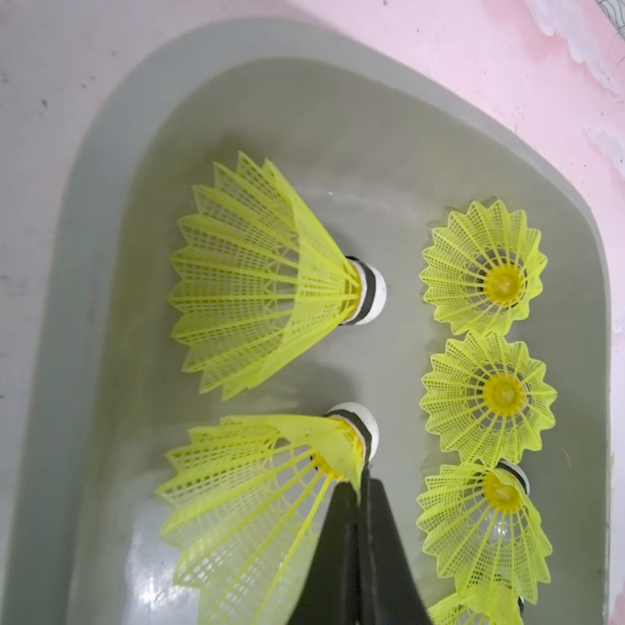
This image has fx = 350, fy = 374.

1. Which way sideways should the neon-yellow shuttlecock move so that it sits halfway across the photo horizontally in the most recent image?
left
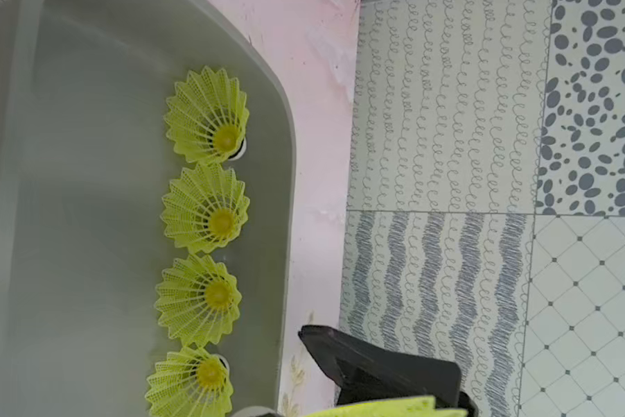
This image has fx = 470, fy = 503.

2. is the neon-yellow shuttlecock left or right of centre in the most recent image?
left
